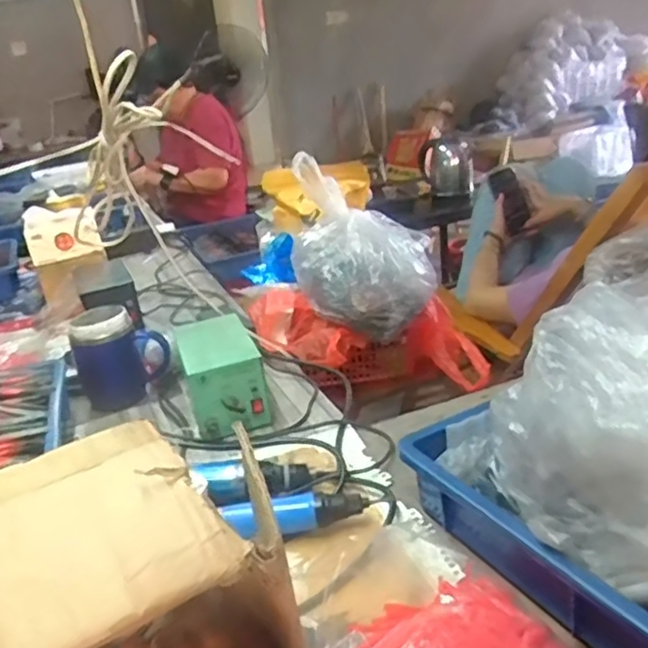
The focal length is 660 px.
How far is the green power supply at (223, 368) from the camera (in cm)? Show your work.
Endpoints: (202, 320), (229, 435)
Actual size ≈ 15.5 cm
Apparent size = √((229 − 202)² + (435 − 320)²) = 118 px
Distance from the camera = focal length × actual size / apparent size = 660 × 15.5 / 118 = 86.7 cm
